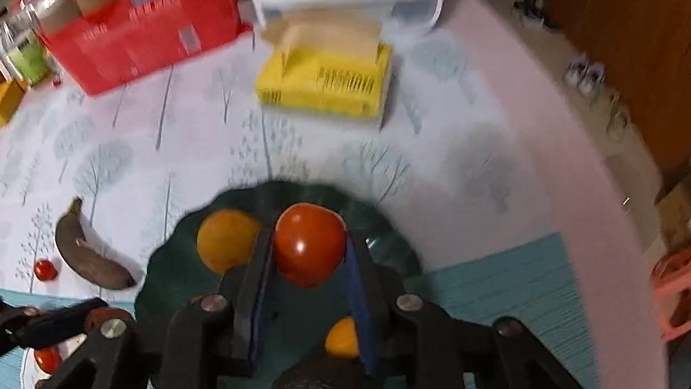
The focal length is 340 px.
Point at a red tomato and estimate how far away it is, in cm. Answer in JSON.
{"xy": [309, 233], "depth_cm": 10.5}
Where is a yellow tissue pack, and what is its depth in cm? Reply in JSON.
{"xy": [328, 65], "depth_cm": 32.1}
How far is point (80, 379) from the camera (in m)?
0.05
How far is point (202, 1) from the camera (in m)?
0.39
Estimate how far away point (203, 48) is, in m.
0.45
